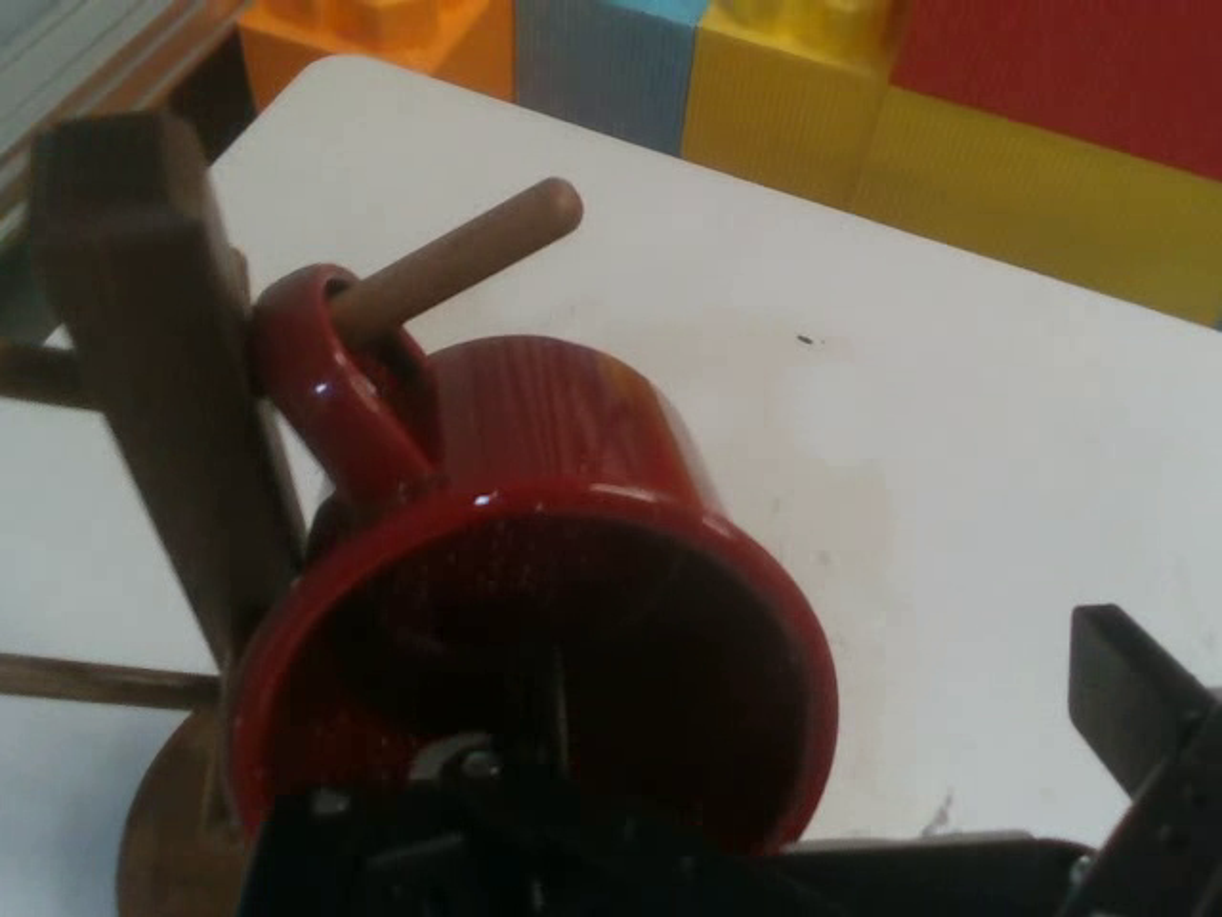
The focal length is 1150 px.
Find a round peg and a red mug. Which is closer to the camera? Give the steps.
Round peg: pixel (468, 247), depth ≈ 18.0 cm
Red mug: pixel (575, 575), depth ≈ 23.6 cm
Depths: 18.0 < 23.6
Closer to the camera: round peg
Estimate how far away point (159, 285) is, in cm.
16.4
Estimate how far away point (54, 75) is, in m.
0.710
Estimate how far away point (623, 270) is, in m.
0.591
